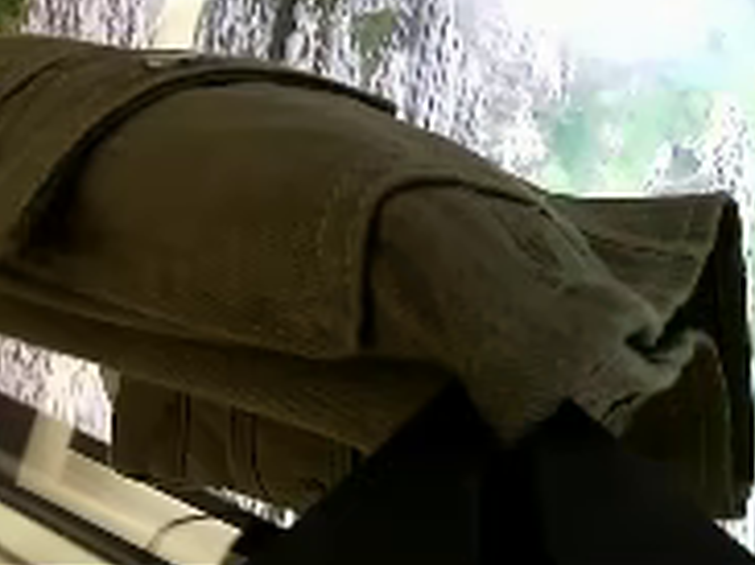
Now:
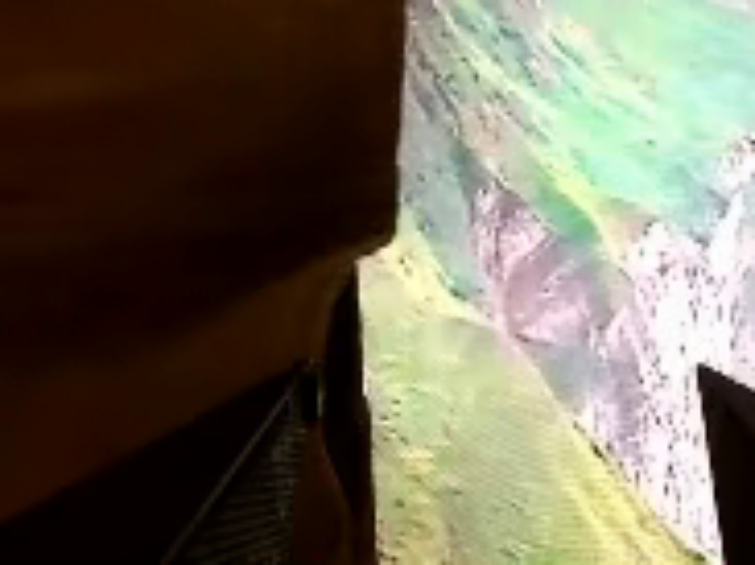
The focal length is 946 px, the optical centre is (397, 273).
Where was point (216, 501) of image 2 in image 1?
on the gripper
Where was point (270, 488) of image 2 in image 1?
on the gripper
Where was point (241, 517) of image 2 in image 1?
on the gripper
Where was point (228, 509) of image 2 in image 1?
on the gripper
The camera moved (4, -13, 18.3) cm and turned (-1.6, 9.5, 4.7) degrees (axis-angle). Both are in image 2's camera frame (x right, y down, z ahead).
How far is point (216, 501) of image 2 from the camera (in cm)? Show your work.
Same point in image 1: it moves with the camera, so can't triangulate
Depth by eye ~ 12.2 cm
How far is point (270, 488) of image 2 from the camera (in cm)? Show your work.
Same point in image 1: it moves with the camera, so can't triangulate
Depth by eye ~ 14.3 cm
